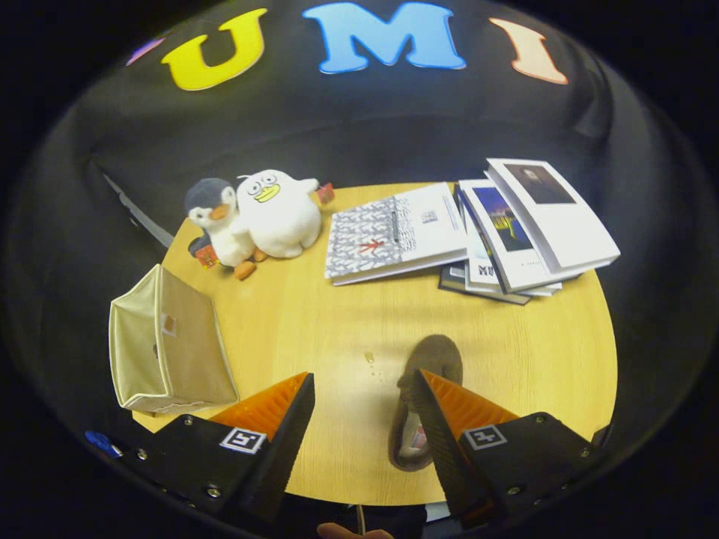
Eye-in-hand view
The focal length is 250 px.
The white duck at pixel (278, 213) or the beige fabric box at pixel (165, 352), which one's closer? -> I'd say the beige fabric box.
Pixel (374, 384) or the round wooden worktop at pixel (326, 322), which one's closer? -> I'd say pixel (374, 384).
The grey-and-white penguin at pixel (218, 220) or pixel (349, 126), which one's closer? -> I'd say the grey-and-white penguin at pixel (218, 220).
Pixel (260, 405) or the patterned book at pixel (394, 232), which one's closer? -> I'd say pixel (260, 405).
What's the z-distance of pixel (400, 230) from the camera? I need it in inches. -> Estimated at 15.5 inches.
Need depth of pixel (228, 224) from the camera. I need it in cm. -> Pixel (228, 224) sits about 40.7 centimeters away.
